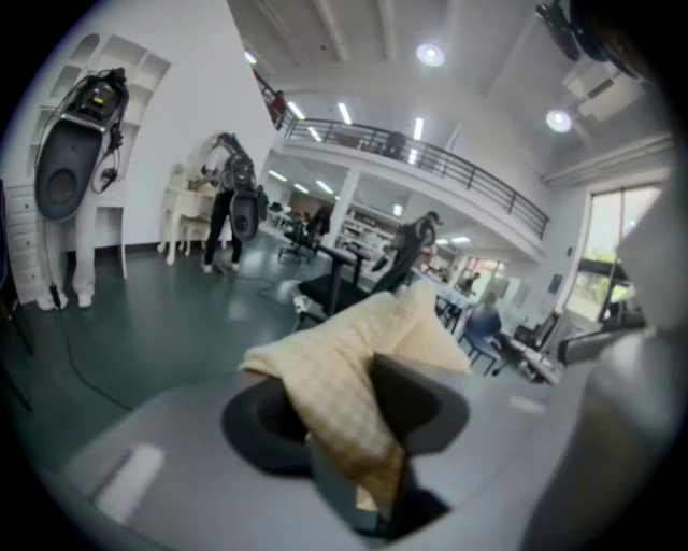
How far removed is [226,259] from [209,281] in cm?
54.2

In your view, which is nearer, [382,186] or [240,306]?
[240,306]

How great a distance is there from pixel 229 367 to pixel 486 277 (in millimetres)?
6362

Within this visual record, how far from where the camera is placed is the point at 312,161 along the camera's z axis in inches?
146.64

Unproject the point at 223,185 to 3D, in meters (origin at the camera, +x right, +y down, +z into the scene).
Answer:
(-1.077, -0.795, 1.120)

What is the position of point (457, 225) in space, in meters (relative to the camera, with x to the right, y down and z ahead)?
(3.172, -1.418, 3.937)

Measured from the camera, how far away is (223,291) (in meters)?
1.31

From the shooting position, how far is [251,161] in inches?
49.71

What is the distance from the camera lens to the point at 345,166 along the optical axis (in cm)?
335.1

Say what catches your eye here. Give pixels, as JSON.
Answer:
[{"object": "clothing", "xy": [355, 355]}]

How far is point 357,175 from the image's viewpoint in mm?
3356

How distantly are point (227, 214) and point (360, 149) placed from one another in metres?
3.65

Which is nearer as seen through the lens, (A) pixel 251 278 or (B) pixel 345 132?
(A) pixel 251 278

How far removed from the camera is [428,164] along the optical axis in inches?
122.58

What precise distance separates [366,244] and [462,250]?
389.1 cm

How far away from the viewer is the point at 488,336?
138.3cm

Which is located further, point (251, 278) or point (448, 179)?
point (448, 179)

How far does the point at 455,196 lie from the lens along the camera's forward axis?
9.427 ft
